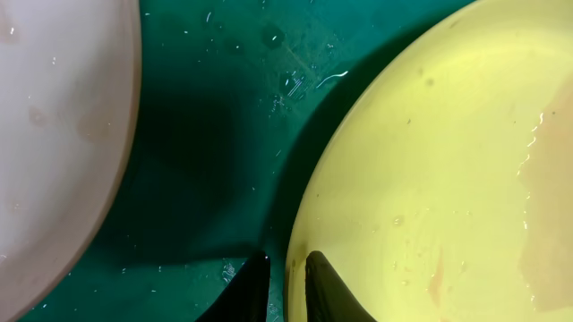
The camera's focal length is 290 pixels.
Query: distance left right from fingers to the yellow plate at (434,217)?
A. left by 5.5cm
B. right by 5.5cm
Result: B
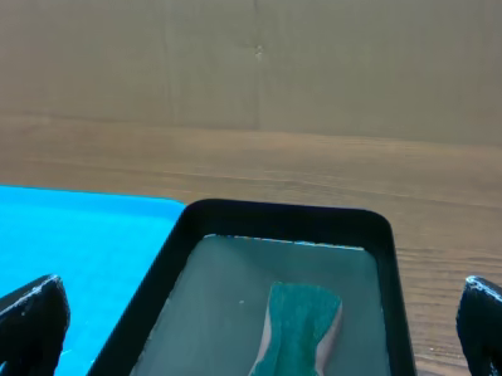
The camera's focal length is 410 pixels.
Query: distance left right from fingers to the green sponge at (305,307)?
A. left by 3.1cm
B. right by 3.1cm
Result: B
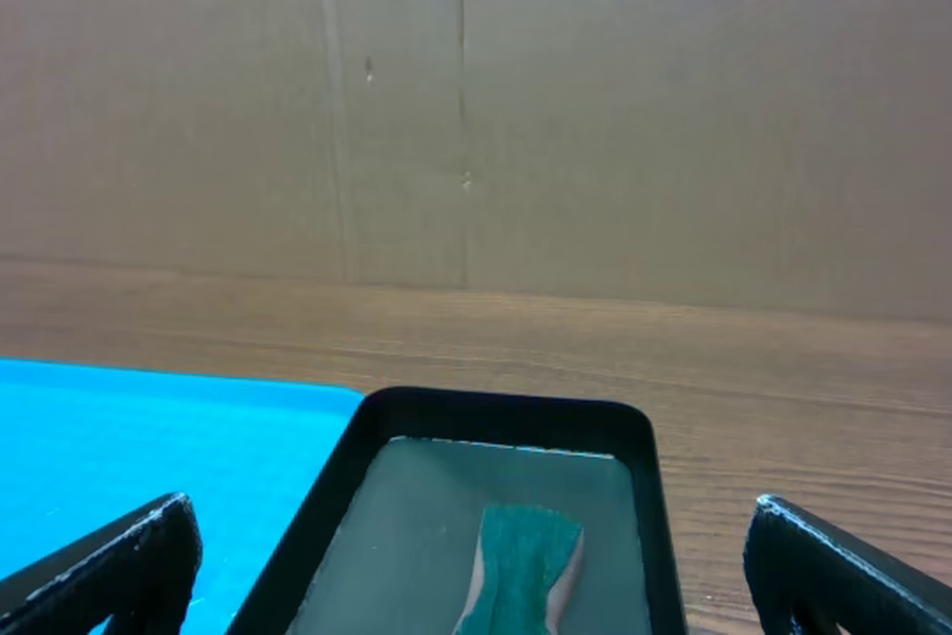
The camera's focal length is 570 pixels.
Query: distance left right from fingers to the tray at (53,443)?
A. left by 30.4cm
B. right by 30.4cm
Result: A
